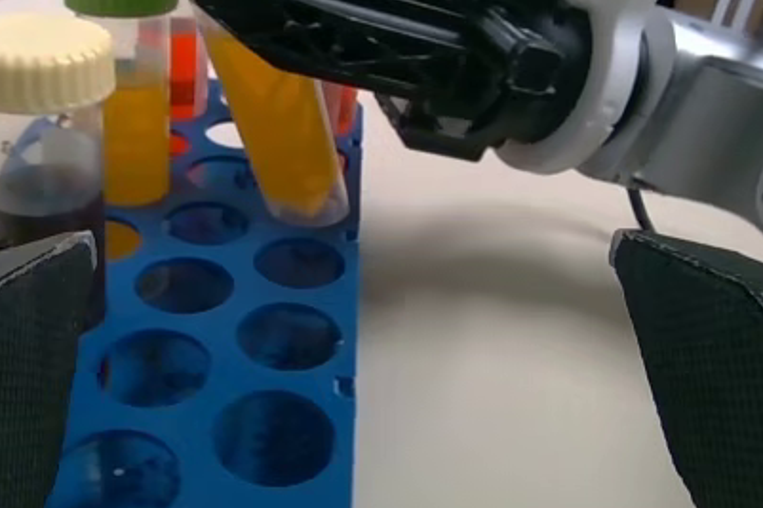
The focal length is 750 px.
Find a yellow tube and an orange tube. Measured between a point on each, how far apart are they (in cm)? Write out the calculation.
Yellow tube: pixel (257, 94), depth ≈ 23.0 cm
Orange tube: pixel (132, 105), depth ≈ 24.3 cm
Offset in the image plane ≈ 4.1 cm
Depth offset = 24.3 − 23.0 = 1.3 cm
Total distance = √(offset in the image plane² + depth offset²) = √(4.1² + 1.3²) = 4.3 cm
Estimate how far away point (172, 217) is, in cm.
25.6
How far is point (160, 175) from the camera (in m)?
0.261
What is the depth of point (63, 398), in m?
0.089
